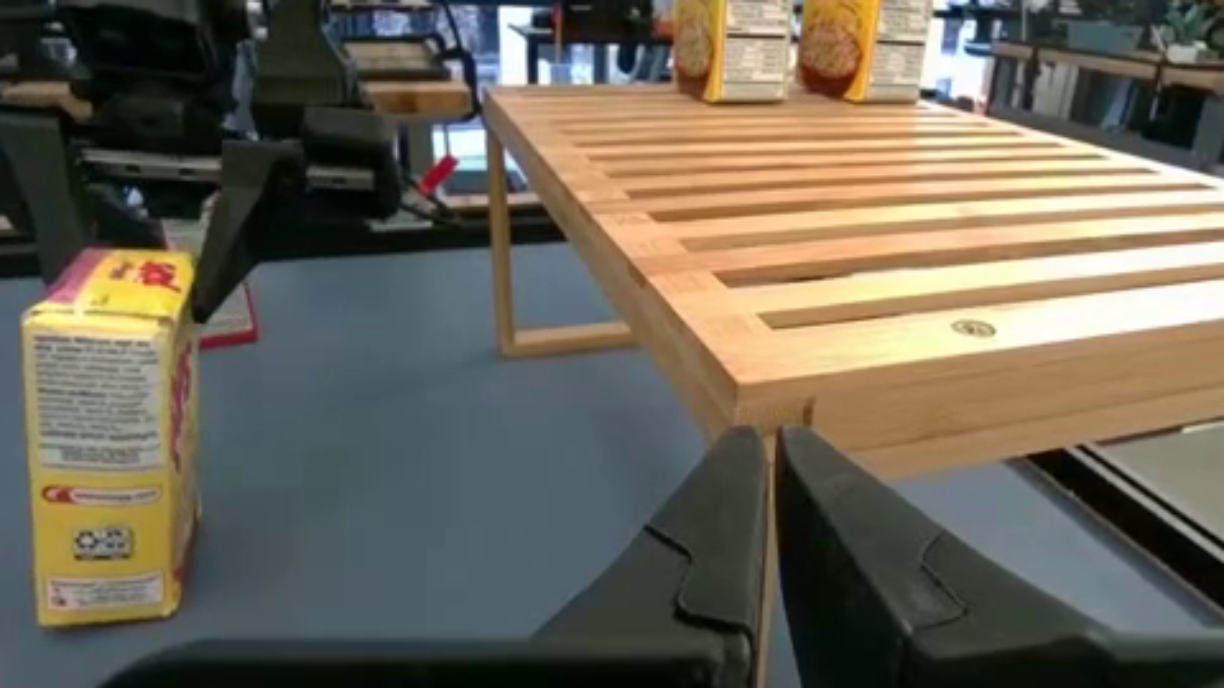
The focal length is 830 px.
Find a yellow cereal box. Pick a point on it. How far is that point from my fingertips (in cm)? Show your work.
Where the fingertips would meet: pixel (783, 469), depth ~ 10.9 cm
Yellow cereal box: pixel (108, 332), depth ~ 26.8 cm
Forward = object depth - fingertip depth = 26.8 - 10.9 = 15.9 cm
Right of the fingertips ~ -20.5 cm
Down from the fingertips ~ -1.7 cm
Distance = sqrt(forward**2 + right**2 + down**2) = sqrt(15.9**2 + (-20.5)**2 + (-1.7)**2) = 26.0 cm
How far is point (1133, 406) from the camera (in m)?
0.17
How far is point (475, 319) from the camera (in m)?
0.61
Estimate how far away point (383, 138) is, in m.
0.36
